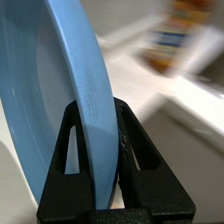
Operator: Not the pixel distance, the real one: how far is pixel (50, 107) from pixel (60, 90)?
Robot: 2.9 cm
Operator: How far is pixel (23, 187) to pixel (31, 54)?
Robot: 22.3 cm
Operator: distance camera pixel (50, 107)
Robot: 19.9 cm
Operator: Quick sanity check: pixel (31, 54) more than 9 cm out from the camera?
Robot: yep
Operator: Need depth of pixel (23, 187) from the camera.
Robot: 32.5 cm
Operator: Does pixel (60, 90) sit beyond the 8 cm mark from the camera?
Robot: yep
